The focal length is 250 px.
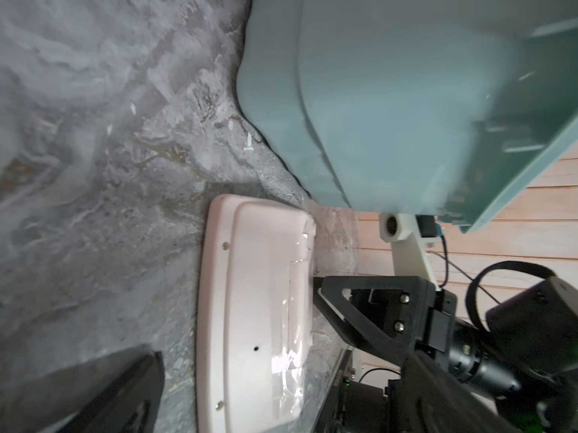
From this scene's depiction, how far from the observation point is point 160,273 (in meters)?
0.10

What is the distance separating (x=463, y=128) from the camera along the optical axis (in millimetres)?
109

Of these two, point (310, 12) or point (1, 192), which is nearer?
point (1, 192)

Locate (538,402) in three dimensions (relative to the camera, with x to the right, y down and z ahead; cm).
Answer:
(21.1, 14.8, 21.8)

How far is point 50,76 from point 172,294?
0.07 metres

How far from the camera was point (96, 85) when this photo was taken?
2.97 inches

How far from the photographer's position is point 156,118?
94mm

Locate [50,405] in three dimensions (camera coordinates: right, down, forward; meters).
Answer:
(-0.063, 0.047, 0.064)

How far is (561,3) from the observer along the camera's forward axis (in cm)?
7.3

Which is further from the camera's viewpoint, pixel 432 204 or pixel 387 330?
pixel 387 330

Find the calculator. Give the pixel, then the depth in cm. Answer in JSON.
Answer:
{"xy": [256, 300], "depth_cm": 13.4}

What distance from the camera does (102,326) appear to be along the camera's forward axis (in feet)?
0.25

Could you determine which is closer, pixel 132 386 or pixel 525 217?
pixel 132 386

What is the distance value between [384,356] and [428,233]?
121 mm

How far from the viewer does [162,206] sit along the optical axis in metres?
0.10

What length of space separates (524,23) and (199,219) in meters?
0.13

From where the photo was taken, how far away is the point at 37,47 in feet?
0.21

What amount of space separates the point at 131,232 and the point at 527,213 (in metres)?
0.73
